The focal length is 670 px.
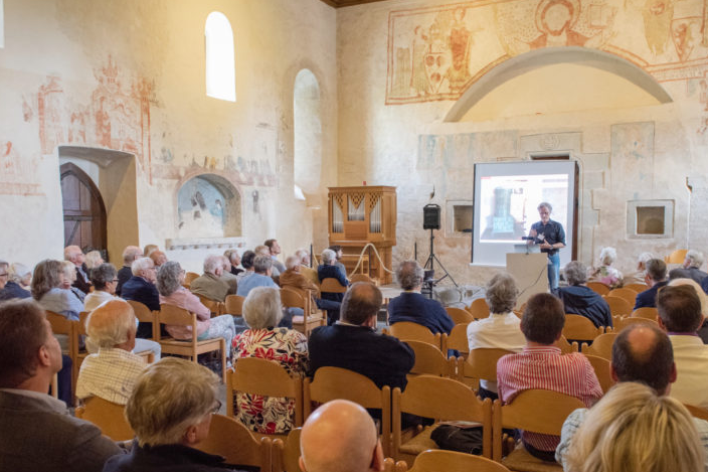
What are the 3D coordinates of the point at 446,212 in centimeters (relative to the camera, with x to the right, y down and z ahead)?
(202, -50, 1475)

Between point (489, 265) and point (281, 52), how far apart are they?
6.15m

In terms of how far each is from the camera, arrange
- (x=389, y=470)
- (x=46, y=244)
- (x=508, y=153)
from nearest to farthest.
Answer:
(x=389, y=470) < (x=46, y=244) < (x=508, y=153)

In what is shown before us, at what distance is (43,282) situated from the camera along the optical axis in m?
5.62

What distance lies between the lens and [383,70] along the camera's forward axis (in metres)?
15.5

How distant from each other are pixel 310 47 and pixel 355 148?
7.98ft

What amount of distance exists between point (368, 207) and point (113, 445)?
492 inches

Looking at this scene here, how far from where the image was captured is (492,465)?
76.9 inches

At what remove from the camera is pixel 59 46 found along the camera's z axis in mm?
10110

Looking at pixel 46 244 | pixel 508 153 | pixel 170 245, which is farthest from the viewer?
pixel 508 153

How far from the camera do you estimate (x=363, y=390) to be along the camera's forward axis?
3.37 m

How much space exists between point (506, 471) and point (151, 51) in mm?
10974

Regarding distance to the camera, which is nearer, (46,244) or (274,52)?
(46,244)

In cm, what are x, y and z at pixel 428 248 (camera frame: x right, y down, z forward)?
(169, 28, 1514)

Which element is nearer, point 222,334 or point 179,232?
point 222,334

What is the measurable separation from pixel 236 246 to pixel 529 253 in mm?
6118

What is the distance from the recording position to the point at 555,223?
1018 cm

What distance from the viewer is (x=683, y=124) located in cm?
1242

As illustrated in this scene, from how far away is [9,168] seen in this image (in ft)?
30.8

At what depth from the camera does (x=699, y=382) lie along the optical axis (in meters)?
2.88

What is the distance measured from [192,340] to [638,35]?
10.7 metres

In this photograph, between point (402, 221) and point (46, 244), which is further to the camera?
point (402, 221)

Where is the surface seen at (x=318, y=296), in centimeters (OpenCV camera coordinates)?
(-45, 78, 862)
